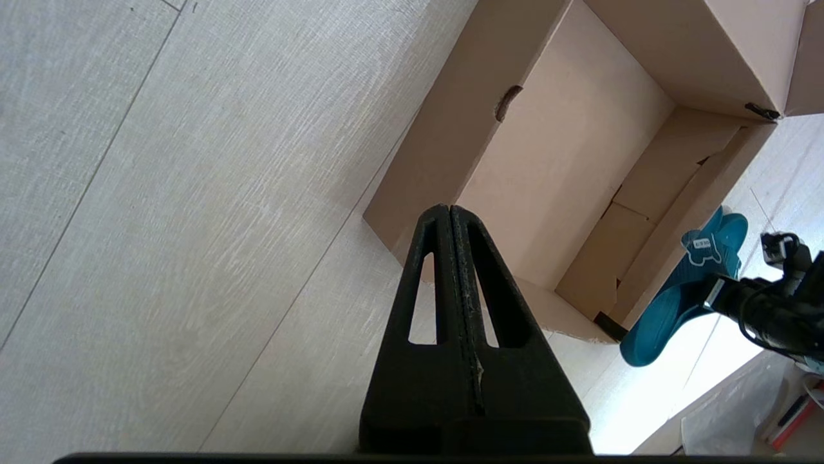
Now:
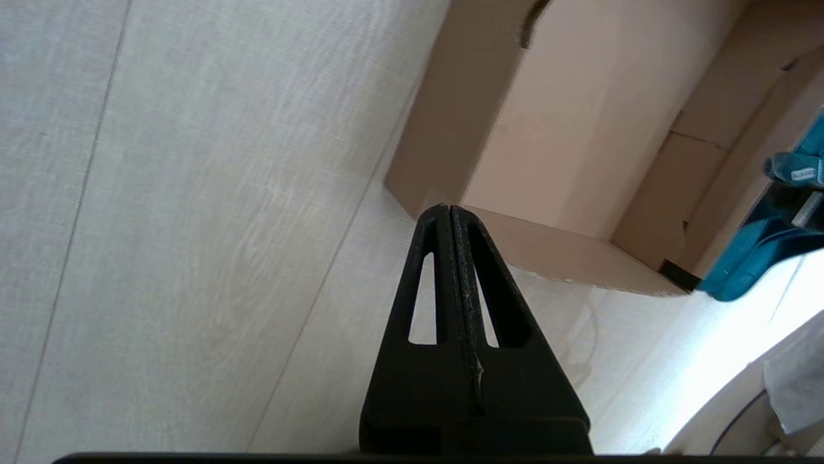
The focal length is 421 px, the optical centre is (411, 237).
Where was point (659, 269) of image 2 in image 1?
[594, 319]
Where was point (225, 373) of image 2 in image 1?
[185, 380]
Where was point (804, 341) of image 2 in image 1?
[714, 403]
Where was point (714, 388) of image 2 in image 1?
[636, 441]
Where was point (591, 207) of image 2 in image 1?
[540, 259]
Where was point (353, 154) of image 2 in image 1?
[339, 187]
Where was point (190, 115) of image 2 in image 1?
[201, 133]
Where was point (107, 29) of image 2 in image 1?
[142, 51]
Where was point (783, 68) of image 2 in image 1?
[698, 162]
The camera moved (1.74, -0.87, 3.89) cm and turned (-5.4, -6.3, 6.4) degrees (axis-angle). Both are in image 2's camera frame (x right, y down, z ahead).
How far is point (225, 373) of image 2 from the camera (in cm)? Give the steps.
Match in image 1: (185, 380)
Lens distortion: small
With the camera's turn undone = (185, 380) rotated by (5.4, 6.3, -6.4) degrees = (260, 351)
Disparity in x = 260 - 225 = 35 px
Pixels from centre = 260 - 411 = -151 px
Depth = (focal length * move right - pixels from centre * move ahead) / disparity = (421 * 1.74 - (-151) * 3.89) / 35 = (732.54 - (-587.39)) / 35 = 1319.93 / 35 = 37.7 cm
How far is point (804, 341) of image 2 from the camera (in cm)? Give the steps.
Match in image 1: (714, 403)
Lens distortion: small
With the camera's turn undone = (714, 403) rotated by (5.4, 6.3, -6.4) degrees = (796, 333)
Disparity in x = 796 - 804 = -8 px, too small to triangulate
Depth by eye ~ 90.9 cm
